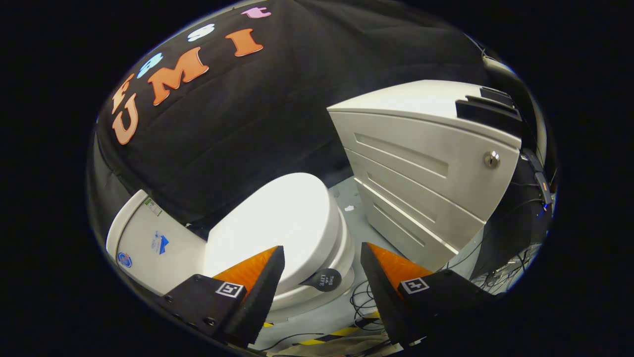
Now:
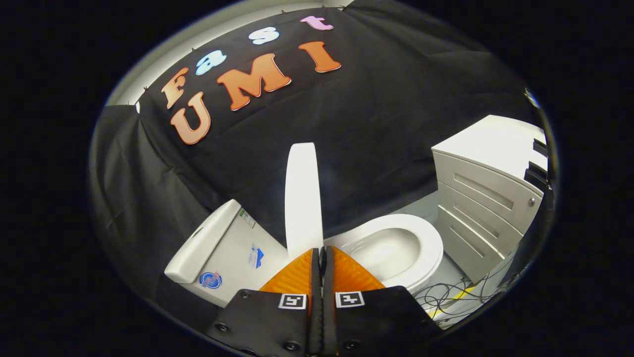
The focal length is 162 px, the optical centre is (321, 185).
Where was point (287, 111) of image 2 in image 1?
[201, 97]
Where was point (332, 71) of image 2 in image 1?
[252, 54]
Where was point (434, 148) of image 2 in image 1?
[329, 108]
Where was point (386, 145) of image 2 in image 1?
[304, 121]
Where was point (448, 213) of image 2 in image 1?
[366, 187]
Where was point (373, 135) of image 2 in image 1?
[289, 111]
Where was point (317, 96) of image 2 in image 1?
[230, 78]
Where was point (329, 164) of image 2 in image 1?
[243, 146]
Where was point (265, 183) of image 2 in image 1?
[186, 174]
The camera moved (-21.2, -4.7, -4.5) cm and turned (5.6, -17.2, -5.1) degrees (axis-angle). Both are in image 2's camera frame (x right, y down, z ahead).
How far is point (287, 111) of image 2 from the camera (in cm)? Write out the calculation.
In image 1: (201, 97)
Lens distortion: too large to triangulate
Depth by eye ≈ 83.7 cm
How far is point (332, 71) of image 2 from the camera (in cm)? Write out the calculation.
In image 1: (252, 54)
Lens distortion: too large to triangulate
Depth by eye ≈ 76.3 cm
